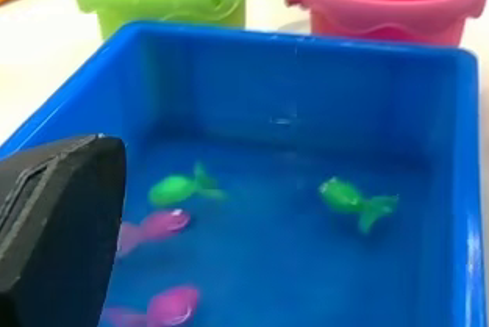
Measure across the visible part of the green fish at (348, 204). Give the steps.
Actual size ≈ 3.3 cm
Edges: (321, 196), (383, 215)
Size in the image = sqrt((383 - 321)^2 + (215 - 196)^2) = 65 px
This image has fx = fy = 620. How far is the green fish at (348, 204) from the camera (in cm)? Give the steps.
Depth = focal length * actual size / size in the image = 620 * 3.3 / 65 = 31.5 cm
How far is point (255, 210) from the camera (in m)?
0.319
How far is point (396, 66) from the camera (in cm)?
32.2
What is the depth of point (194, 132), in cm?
37.0
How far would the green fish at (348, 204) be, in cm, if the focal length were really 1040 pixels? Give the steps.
Depth = focal length * actual size / size in the image = 1040 * 3.3 / 65 = 52.8 cm
